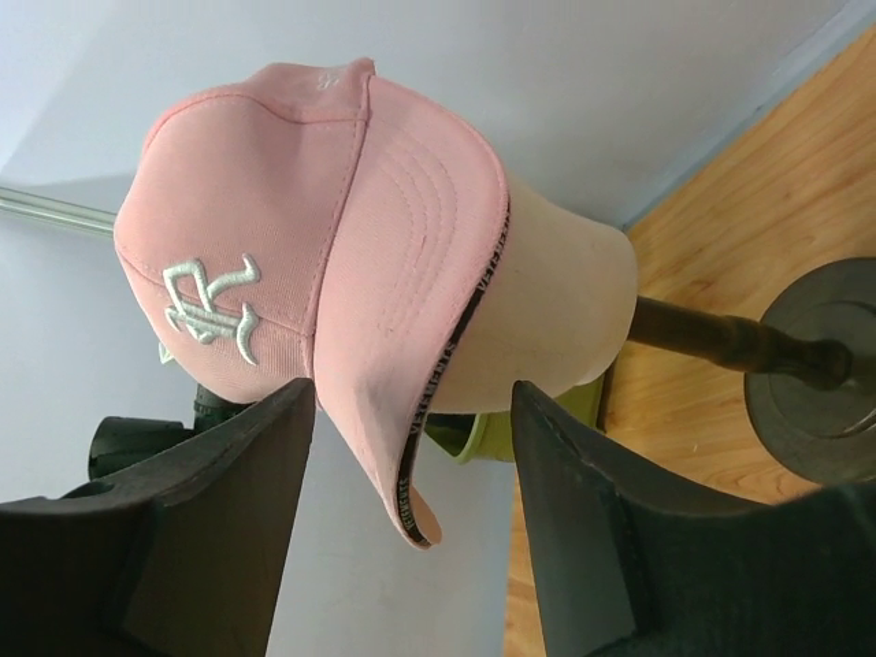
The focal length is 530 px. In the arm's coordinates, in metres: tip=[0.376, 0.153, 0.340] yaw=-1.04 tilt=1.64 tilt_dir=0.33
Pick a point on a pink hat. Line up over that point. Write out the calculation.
Pink hat: at (311, 225)
Spot straight below the gripper: (411, 394)
Error right in the picture ≈ 0.007 m, ignoring height (the point only appears left of the landing spot because of the viewpoint)
Error up in the picture ≈ 0.065 m
Picture right, in the arm's axes = (cos(yaw), sin(yaw)) = (cos(-1.04), sin(-1.04)) = (0.506, -0.862)
Picture up, in the arm's axes = (-sin(yaw), cos(yaw)) = (0.862, 0.506)
Move = error right × picture right + error up × picture up = 0.007 × (0.506, -0.862) + 0.065 × (0.862, 0.506) = (0.060, 0.027) m
New position = tip + move = (0.376, 0.153) + (0.060, 0.027) = (0.436, 0.180) m
Length of the move = √(0.060² + 0.027²) = 0.066 m
Lined up already (within 0.02 m)? 0.066 ≥ 0.02, so no
